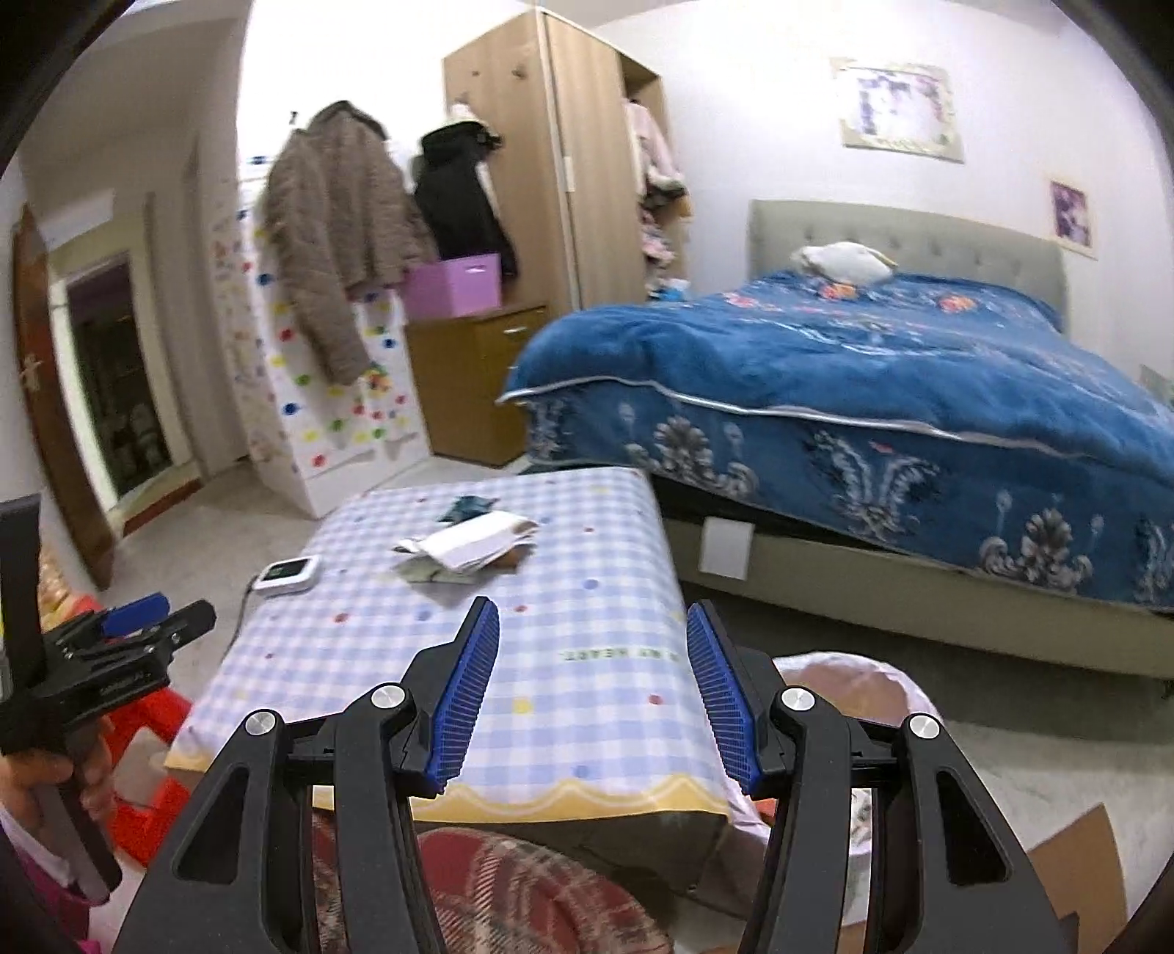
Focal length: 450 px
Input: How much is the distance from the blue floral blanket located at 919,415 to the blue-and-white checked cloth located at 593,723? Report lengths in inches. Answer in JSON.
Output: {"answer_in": 20.2}
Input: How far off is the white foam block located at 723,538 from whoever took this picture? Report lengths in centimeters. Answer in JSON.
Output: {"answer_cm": 72.7}
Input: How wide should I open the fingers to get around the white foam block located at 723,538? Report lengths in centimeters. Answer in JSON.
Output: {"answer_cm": 8.2}
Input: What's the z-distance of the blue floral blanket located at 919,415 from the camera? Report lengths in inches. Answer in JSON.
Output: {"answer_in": 17.9}
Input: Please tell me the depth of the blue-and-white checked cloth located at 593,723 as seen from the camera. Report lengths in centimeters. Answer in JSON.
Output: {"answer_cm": 28.6}
